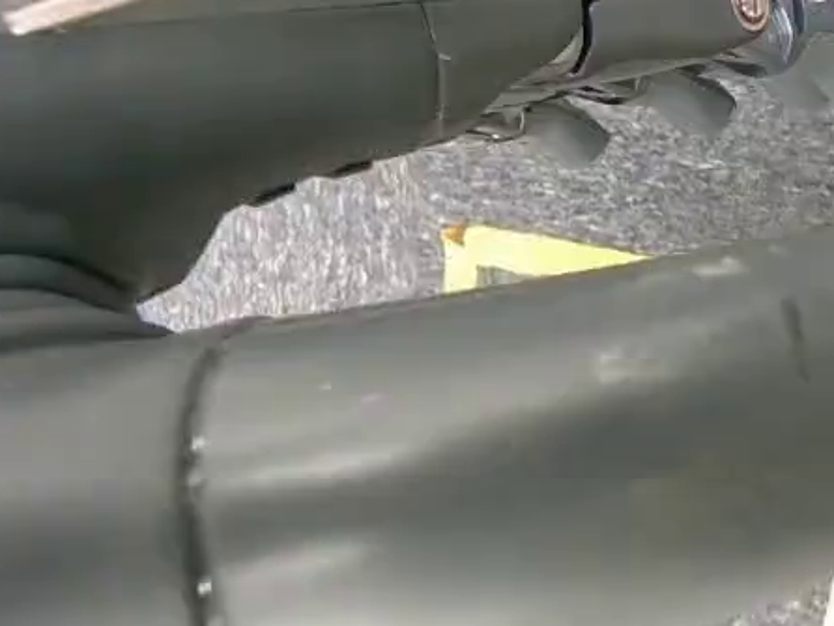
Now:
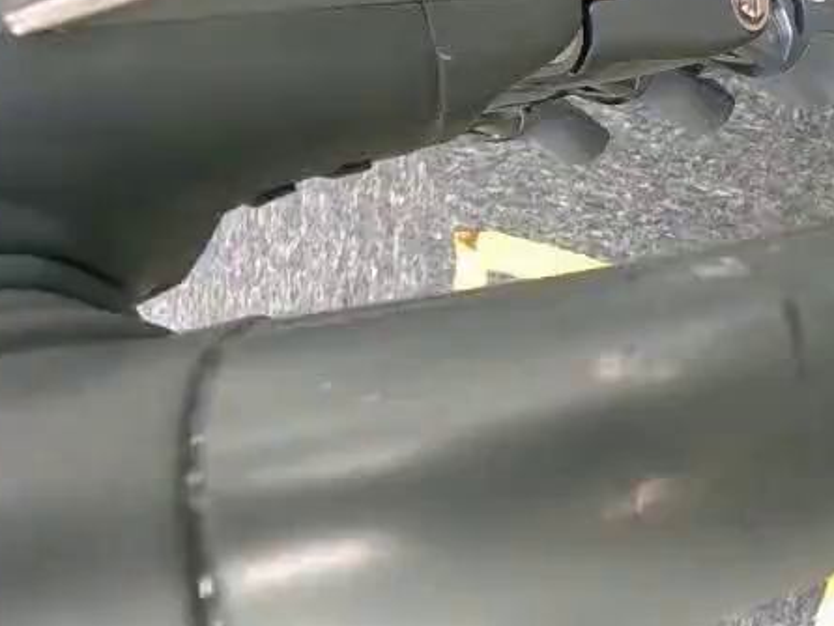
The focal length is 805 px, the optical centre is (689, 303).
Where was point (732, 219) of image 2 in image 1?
[717, 191]
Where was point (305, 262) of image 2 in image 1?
[295, 274]
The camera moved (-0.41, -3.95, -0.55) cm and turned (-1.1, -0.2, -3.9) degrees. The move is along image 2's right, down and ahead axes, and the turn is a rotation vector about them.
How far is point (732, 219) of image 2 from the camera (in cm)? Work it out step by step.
In image 1: (717, 191)
Lens distortion: small
Without the rotation = (717, 191) rotated by (1.1, 0.2, 3.9) degrees = (728, 177)
Disparity in y = 177 - 219 = -42 px
Pixels from centre = 177 - 303 = -126 px
Depth = (focal length * move down - pixels from centre * move ahead) / disparity = (805 * (-3.95) - (-126) * (-0.55)) / (-42) = (-3179.75 - 69.3) / (-42) = -3249.05 / (-42) = 77.4 cm
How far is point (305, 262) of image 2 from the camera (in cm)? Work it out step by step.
In image 1: (295, 274)
Lens distortion: small
Without the rotation = (295, 274) rotated by (1.1, 0.2, 3.9) degrees = (301, 232)
Disparity in y = 232 - 262 = -30 px
Pixels from centre = 232 - 303 = -71 px
Depth = (focal length * move down - pixels from centre * move ahead) / disparity = (805 * (-3.95) - (-71) * (-0.55)) / (-30) = (-3179.75 - 39.05) / (-30) = -3218.8 / (-30) = 107.3 cm
